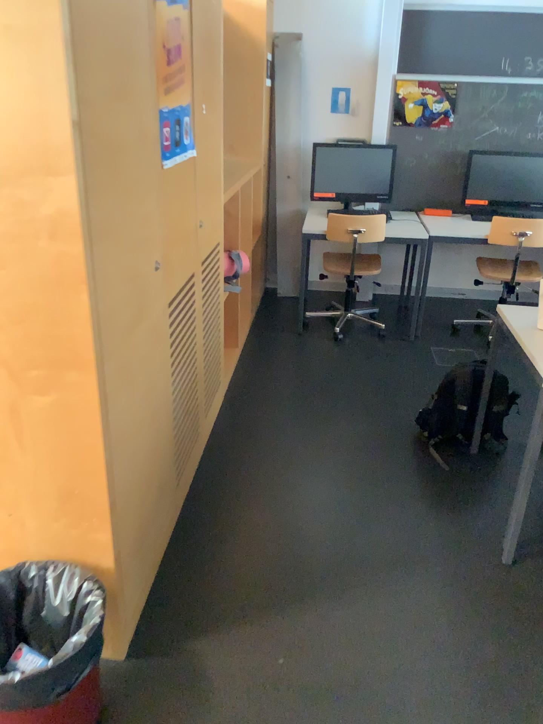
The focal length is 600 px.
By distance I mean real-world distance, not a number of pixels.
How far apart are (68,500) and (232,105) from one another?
3260 mm

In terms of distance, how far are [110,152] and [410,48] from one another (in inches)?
140

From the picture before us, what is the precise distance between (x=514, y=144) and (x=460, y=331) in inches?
54.0

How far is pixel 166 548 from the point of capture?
7.04 feet

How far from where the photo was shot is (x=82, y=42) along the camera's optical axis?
118cm

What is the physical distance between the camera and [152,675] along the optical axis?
170 cm

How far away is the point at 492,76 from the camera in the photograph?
4.18 meters

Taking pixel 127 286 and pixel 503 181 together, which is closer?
pixel 127 286

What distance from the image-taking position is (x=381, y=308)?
15.1 ft

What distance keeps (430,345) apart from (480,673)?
2530 mm

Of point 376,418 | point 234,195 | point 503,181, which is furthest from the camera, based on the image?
point 503,181

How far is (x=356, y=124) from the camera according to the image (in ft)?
14.5

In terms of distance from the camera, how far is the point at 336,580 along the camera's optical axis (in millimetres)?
2053

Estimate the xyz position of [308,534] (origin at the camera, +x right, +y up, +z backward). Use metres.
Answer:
(0.14, -0.68, -2.26)

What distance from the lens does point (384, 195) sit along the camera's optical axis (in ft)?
14.2

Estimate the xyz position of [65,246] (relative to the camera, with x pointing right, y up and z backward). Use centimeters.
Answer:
(-42, 22, -125)

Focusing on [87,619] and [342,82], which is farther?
[342,82]

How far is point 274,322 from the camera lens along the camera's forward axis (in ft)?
14.2

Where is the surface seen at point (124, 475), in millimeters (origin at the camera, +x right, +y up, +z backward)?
(-417, -346, -1720)

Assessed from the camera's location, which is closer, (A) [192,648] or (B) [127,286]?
(B) [127,286]

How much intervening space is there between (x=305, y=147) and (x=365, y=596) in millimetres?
3535

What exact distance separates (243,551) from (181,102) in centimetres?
158

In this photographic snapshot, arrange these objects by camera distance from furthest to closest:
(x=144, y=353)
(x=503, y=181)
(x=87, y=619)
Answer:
(x=503, y=181), (x=144, y=353), (x=87, y=619)
